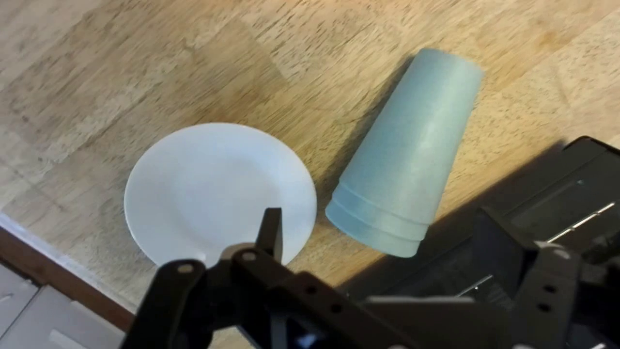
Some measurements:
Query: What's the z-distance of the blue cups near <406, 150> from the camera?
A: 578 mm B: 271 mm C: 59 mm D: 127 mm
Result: B
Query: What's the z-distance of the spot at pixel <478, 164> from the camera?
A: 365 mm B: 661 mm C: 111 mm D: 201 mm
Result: A
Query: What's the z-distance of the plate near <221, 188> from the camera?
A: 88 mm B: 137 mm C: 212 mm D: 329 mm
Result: D
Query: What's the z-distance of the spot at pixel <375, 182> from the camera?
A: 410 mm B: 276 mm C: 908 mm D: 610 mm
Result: B
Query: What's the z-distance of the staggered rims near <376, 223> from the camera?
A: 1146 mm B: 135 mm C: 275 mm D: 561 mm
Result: C
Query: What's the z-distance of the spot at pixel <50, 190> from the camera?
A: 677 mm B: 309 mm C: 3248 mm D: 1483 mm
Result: B
